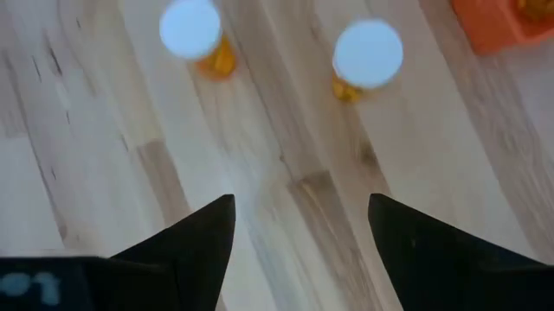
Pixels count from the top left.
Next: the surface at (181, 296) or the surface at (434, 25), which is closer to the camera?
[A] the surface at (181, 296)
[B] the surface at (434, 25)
[A]
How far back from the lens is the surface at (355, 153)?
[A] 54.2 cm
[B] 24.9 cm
[B]
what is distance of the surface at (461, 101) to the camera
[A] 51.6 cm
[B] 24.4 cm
[B]
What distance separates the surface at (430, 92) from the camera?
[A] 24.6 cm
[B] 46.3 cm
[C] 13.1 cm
[A]
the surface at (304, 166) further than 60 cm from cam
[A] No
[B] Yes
[A]
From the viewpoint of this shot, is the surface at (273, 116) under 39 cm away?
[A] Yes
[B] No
[A]
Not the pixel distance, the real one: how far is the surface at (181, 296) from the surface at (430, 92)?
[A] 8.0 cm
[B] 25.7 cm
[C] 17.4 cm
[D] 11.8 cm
[B]
